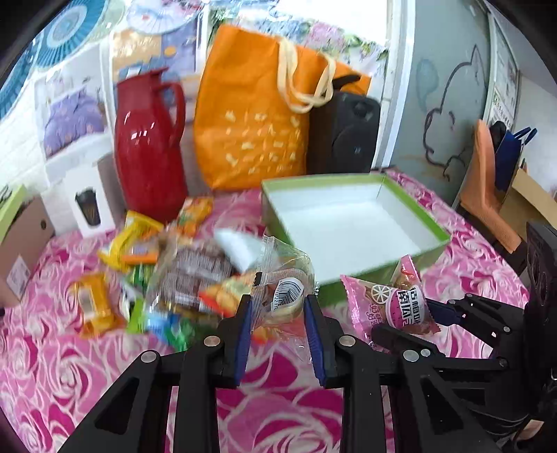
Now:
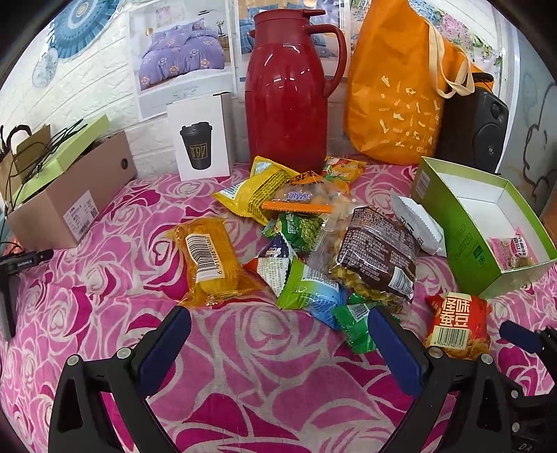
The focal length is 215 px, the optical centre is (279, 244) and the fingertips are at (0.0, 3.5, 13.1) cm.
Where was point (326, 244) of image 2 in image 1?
[155, 285]
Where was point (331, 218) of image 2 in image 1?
[163, 262]
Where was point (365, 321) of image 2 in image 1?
[181, 337]
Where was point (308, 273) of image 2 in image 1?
[146, 308]
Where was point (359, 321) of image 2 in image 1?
[177, 337]
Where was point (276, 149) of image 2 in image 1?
[142, 202]
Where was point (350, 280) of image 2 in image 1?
[175, 309]
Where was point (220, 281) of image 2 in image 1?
[97, 320]
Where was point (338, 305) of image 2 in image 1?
[166, 328]
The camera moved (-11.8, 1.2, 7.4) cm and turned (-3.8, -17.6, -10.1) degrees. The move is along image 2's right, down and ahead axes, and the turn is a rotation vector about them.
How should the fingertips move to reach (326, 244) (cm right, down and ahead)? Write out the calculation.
Match in image 1: (155, 285)
Lens distortion: too large to triangulate
Depth ~ 18.0 cm
Right of the camera = (x - centre x) * depth / focal length = (326 - 279) * 18.0 / 215 = 3.9 cm
Down from the camera = (y - centre y) * depth / focal length = (244 - 244) * 18.0 / 215 = 0.0 cm
Offset = (right, down, depth) - fingertips = (3.9, 0.0, 18.0) - (0.0, 3.5, 13.1) = (3.9, -3.5, 4.9) cm
If I closed now, would that point be between the fingertips? no
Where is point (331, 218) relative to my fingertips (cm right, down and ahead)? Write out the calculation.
Match in image 1: (163, 262)
Lens distortion: too large to triangulate
Depth ~ 19.4 cm
Right of the camera = (x - centre x) * depth / focal length = (331 - 279) * 19.4 / 215 = 4.7 cm
Down from the camera = (y - centre y) * depth / focal length = (218 - 244) * 19.4 / 215 = -2.3 cm
Offset = (right, down, depth) - fingertips = (4.7, -2.3, 19.4) - (0.0, 3.5, 13.1) = (4.7, -5.8, 6.3) cm
If I closed now, would that point be between the fingertips? no
